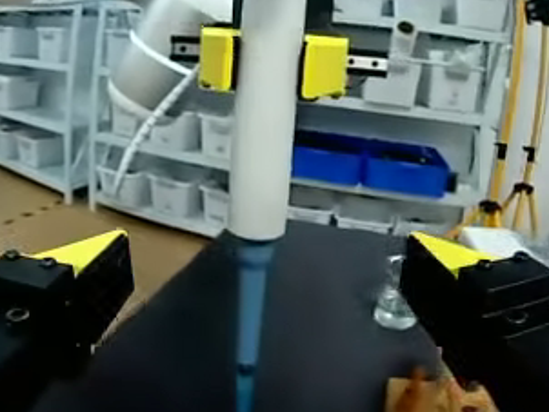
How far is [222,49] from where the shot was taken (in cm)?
13.2

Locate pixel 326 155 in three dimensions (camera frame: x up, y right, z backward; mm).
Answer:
(242, 249, -1830)

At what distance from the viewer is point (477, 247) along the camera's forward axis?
0.56 meters

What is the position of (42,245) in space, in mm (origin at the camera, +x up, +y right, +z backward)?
(-299, -1261, -1857)

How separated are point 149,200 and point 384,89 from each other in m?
1.58

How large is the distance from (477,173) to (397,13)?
1.09 meters

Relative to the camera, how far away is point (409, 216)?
7.482 feet

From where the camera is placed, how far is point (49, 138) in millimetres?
2618

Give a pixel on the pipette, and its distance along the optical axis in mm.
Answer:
(266, 106), 137 mm

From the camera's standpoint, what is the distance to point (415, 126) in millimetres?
2251

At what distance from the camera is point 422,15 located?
63.04 inches

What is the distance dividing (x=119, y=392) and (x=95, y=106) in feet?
7.38

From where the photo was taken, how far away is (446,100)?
1670 mm

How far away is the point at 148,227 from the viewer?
2.37 metres

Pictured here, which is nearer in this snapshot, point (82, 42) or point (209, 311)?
point (209, 311)

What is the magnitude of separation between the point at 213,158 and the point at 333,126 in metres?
0.83

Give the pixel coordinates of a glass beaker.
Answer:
(393,305)

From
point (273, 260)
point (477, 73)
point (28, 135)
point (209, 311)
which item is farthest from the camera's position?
point (28, 135)

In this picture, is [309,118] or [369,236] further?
[309,118]
